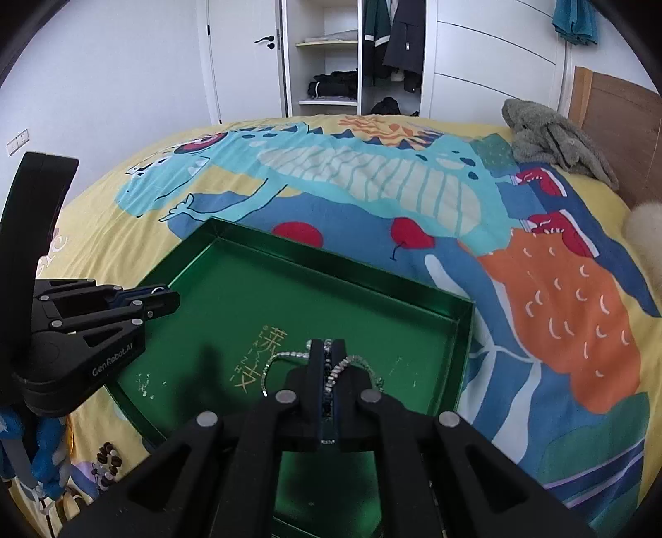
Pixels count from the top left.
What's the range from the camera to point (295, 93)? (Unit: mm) Maybe 1139 millimetres.
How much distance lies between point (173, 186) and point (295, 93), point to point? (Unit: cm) They're about 111.2 centimetres apart.
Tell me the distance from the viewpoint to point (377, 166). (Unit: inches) I'd estimate 16.3 inches.
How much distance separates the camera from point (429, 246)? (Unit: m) Approximately 0.259 metres.
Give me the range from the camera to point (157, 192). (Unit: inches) Maybe 16.4 inches.
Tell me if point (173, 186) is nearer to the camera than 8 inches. no
